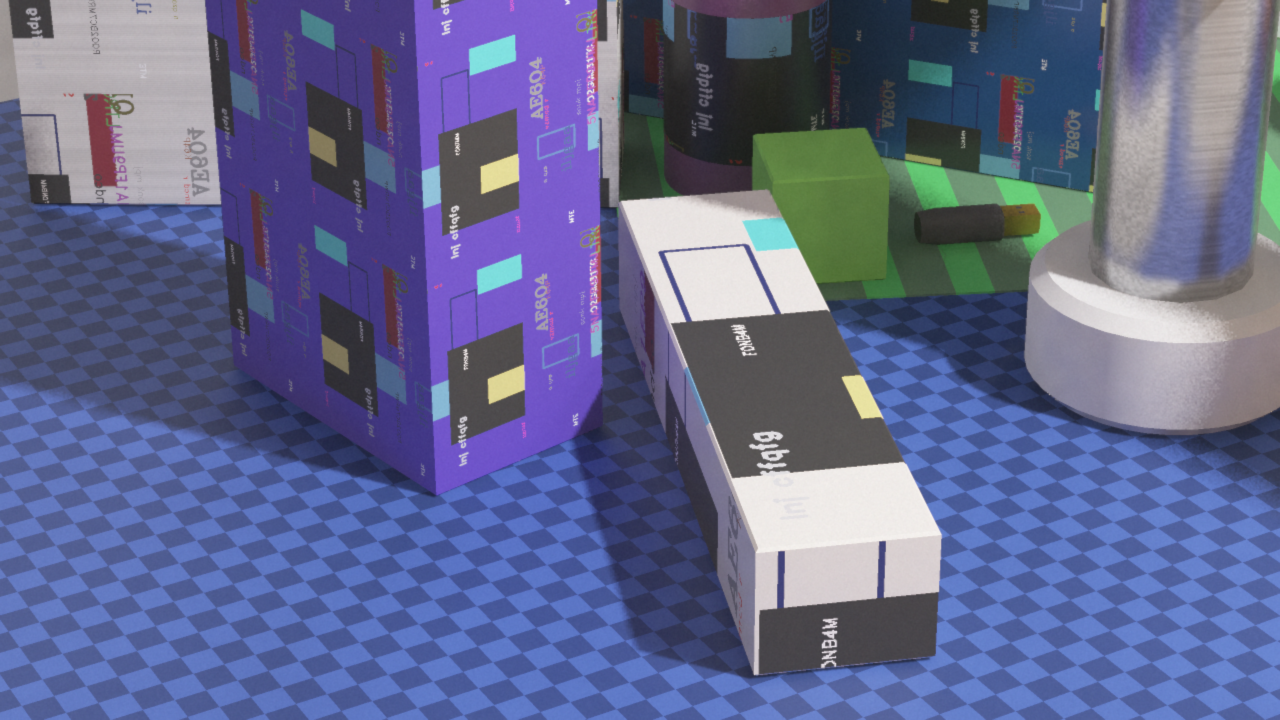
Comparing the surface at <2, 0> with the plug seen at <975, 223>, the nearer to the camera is the plug seen at <975, 223>.
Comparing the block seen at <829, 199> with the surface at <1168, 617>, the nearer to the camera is the surface at <1168, 617>.
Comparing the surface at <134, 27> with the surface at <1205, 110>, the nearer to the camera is the surface at <1205, 110>.
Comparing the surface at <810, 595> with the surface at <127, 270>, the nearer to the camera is the surface at <810, 595>.
